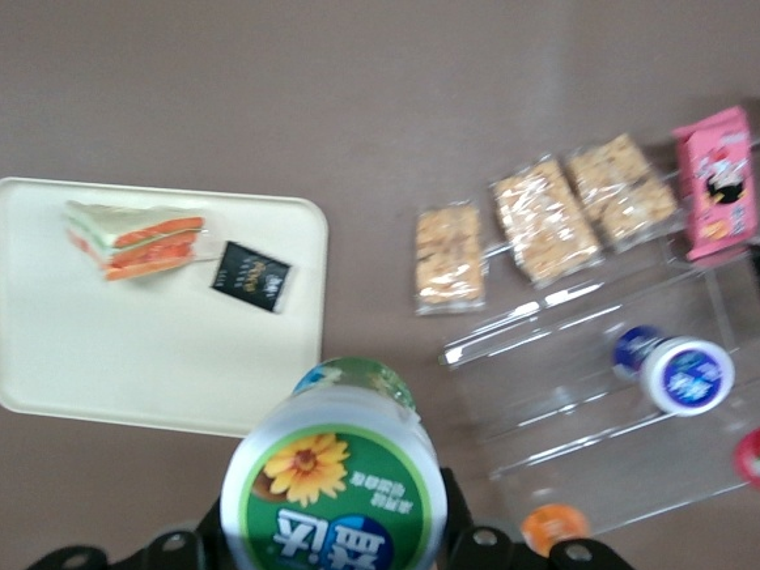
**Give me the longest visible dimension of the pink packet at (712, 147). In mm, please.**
116 millimetres

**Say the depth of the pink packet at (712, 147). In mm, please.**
432 millimetres

